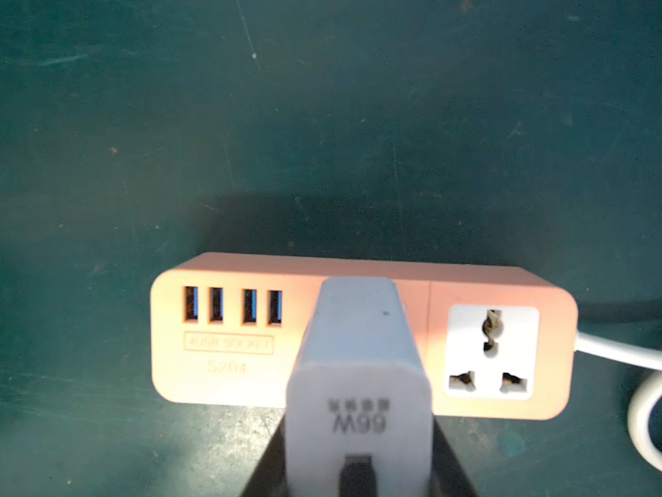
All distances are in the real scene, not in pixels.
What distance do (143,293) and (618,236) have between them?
220mm

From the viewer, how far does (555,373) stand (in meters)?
0.113

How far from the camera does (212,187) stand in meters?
0.149

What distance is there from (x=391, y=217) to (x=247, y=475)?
10.4 centimetres

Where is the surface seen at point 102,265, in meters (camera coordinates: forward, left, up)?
(0.156, 0.105, -0.007)

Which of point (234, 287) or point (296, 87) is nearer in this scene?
point (234, 287)

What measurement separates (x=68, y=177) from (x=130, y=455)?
12.6 centimetres

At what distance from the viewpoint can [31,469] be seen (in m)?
0.170

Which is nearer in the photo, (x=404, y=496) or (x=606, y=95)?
(x=404, y=496)

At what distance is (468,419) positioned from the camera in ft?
0.503

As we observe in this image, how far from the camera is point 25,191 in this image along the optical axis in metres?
0.154

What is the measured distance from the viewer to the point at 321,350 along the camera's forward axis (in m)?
0.069

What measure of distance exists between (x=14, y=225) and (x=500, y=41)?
23.1 cm

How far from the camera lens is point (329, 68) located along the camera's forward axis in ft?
0.459

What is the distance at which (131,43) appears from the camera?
0.143 meters

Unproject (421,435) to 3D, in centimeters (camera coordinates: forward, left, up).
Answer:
(6.7, -1.9, -3.6)

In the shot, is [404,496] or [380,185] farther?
[380,185]

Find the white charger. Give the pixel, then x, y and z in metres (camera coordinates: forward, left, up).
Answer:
(358, 375), at (0.065, -0.006, -0.023)
